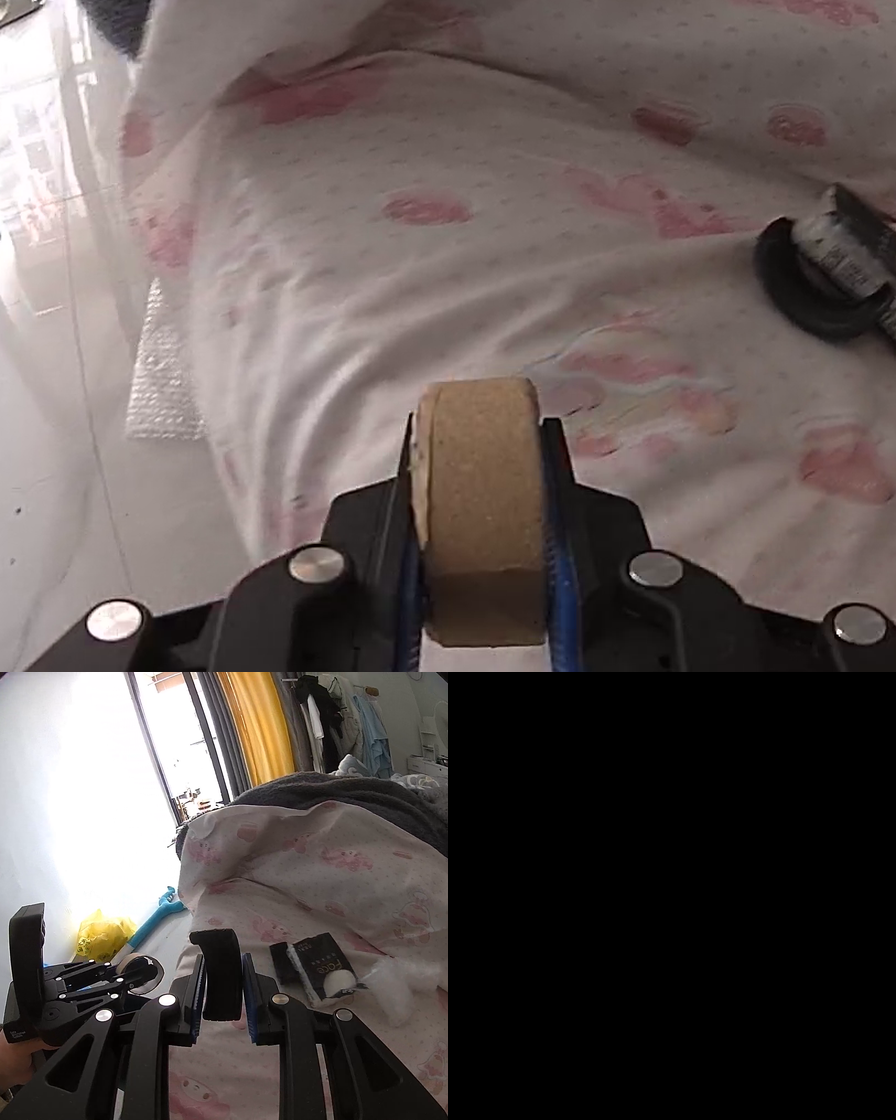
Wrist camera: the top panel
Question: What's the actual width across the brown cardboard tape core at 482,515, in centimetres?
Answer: About 1.9 centimetres, judging by the image.

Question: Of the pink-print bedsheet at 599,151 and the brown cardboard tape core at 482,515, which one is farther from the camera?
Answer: The pink-print bedsheet, I'd say.

